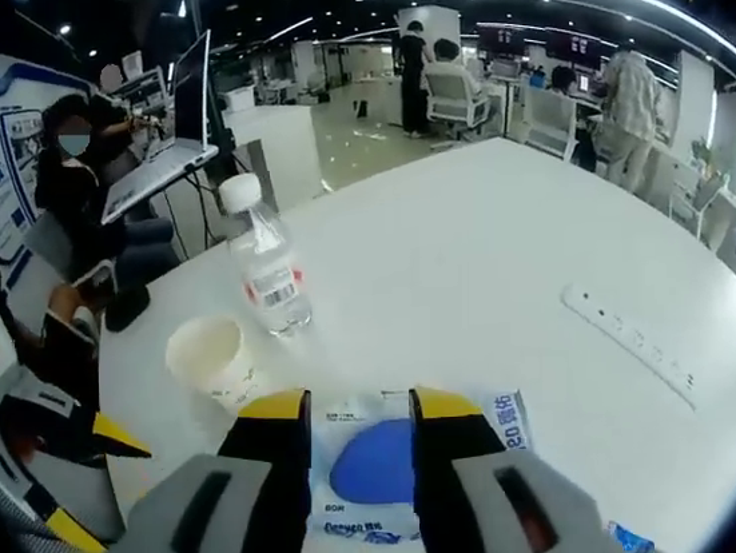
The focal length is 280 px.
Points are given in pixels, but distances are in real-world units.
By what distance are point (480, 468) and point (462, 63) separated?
9.351 ft

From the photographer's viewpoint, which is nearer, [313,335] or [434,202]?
[313,335]

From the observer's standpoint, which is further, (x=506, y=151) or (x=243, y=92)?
(x=243, y=92)

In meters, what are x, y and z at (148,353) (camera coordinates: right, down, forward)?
(-0.282, 0.101, 0.275)

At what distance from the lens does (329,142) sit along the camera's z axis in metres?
3.289

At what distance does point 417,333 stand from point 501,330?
3.64 inches

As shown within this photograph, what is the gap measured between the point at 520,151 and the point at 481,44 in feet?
9.576

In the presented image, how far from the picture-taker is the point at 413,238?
15.98 inches

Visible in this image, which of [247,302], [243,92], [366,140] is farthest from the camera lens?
[366,140]

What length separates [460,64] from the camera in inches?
76.24

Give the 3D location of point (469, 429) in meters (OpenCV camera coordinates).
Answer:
(0.036, 0.054, 0.085)

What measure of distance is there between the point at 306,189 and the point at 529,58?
9.209 ft

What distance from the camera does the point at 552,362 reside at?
0.776ft

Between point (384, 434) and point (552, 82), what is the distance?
2.568 m

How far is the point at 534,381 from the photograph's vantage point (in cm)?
22.6

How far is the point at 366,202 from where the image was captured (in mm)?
499

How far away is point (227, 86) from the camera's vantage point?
151.95 inches

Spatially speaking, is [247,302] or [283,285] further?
[247,302]

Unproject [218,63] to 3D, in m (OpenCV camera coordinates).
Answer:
(-2.720, -3.920, 3.525)

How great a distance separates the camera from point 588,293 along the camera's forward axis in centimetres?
29.5

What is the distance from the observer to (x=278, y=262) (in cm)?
22.1

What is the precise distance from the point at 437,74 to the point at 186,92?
2.515 meters

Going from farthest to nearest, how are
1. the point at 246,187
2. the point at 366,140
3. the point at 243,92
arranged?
1. the point at 366,140
2. the point at 243,92
3. the point at 246,187
